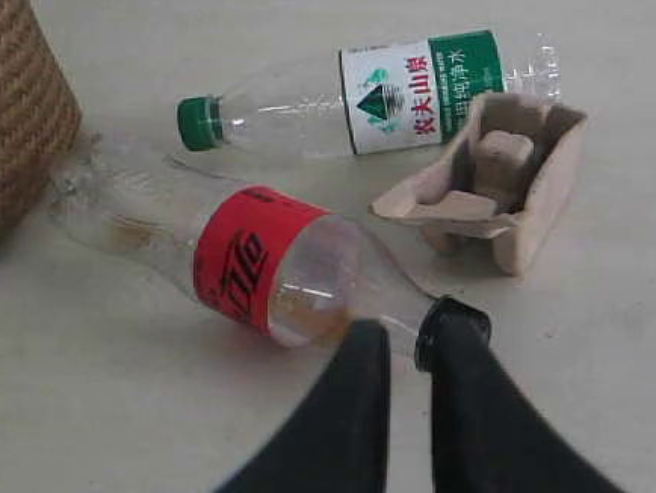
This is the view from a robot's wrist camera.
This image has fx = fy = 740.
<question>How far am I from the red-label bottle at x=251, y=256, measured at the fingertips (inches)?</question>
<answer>8</answer>
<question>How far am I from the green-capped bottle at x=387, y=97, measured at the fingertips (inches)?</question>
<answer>12</answer>
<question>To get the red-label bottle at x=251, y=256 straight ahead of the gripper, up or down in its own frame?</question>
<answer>down</answer>
